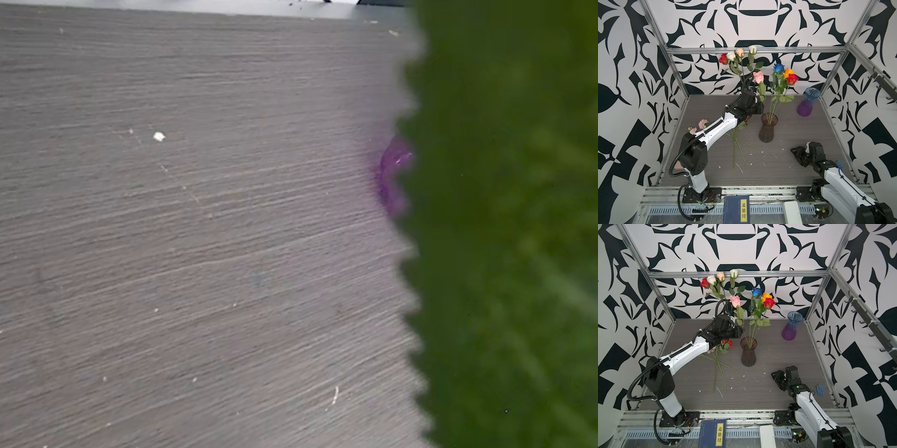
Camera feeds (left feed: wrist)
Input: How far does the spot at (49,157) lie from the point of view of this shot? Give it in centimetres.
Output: Around 36.3 cm.
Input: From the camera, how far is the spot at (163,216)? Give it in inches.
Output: Around 15.1 in.
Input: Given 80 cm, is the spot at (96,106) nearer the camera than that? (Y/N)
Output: Y.
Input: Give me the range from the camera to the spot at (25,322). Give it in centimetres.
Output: Around 31.3 cm.
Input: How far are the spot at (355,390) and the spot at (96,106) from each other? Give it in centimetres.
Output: Around 26.2 cm.
